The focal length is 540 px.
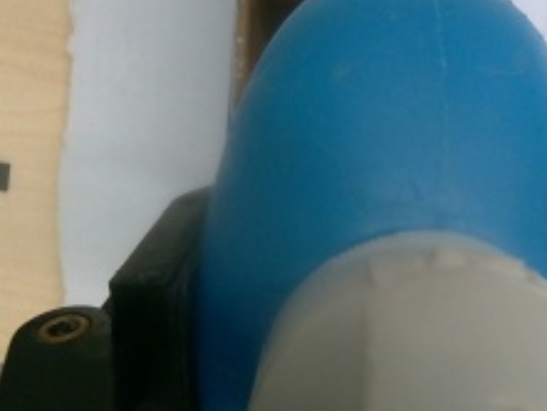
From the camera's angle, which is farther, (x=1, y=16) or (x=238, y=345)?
(x=1, y=16)

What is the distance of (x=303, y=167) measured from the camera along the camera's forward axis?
72mm

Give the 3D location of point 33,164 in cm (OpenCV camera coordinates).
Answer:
(-17.4, -3.0, 40.8)

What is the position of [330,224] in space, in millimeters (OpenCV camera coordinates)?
(7, 2, 68)

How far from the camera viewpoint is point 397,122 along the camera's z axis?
70 millimetres

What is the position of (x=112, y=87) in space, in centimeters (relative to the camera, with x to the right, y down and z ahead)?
(-11.0, -8.1, 37.9)

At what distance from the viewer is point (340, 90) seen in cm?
7.3

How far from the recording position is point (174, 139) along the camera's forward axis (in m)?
0.384

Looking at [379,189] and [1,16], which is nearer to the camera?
[379,189]

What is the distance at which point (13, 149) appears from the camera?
0.407 m

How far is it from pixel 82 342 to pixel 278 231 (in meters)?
0.028

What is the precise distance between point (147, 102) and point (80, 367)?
33.4cm

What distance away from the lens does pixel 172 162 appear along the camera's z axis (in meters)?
0.387

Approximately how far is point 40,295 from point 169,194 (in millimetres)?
134

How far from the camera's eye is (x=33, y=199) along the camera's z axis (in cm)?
41.4

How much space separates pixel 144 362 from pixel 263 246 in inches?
0.93

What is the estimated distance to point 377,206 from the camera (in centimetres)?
6.6

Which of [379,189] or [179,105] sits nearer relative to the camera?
[379,189]

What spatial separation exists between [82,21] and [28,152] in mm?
105

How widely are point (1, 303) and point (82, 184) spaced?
12.2 centimetres

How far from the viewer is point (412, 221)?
0.065 metres
